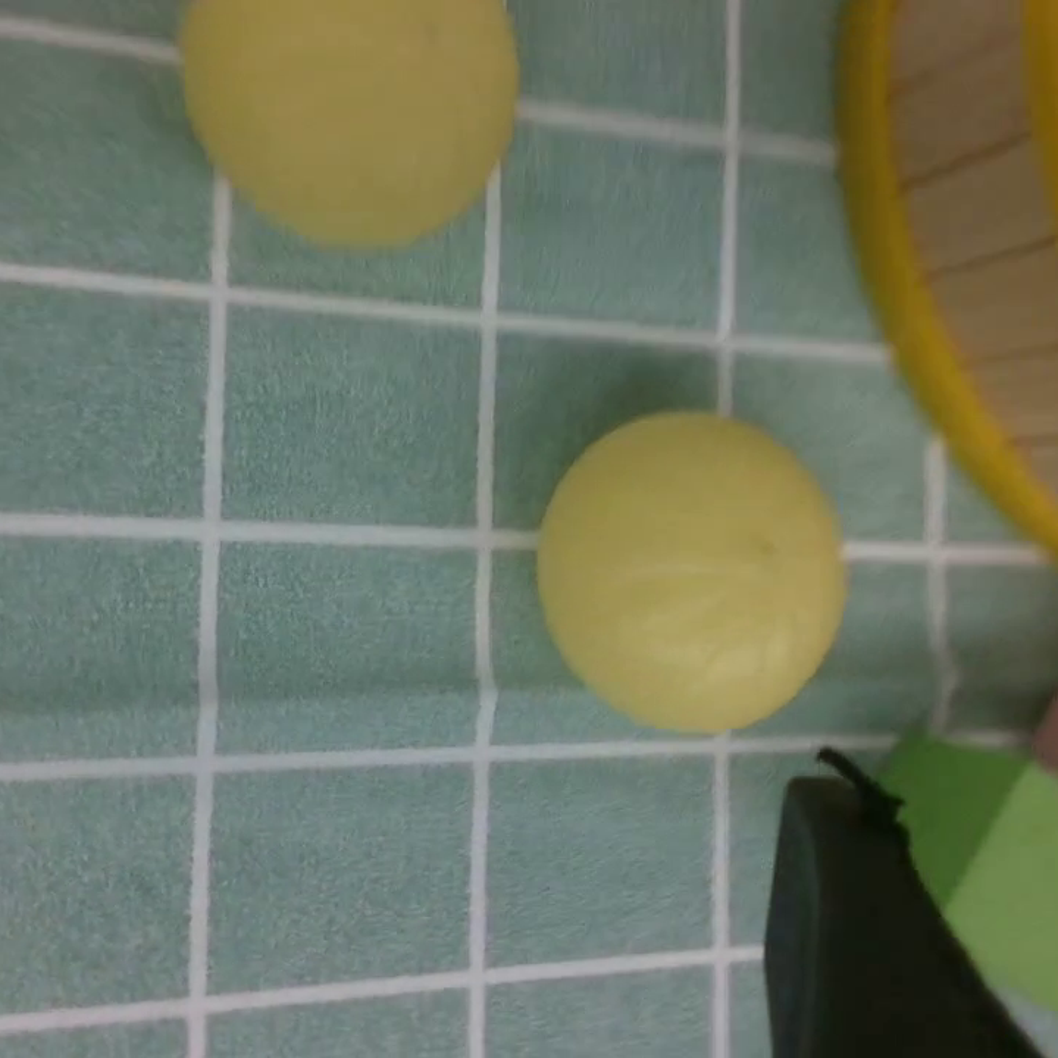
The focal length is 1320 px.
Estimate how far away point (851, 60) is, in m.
0.264
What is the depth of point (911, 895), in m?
0.096
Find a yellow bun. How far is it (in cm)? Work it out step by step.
Location: (692, 575)
Edge pixels: (692, 413), (692, 731)
Size in pixels = 731 - 413 = 318 px
Actual size ≈ 5.3 cm
Depth = focal length · actual size / size in pixels = 1320 · 5.3 / 318 = 22.0 cm
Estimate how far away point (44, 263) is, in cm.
21.5
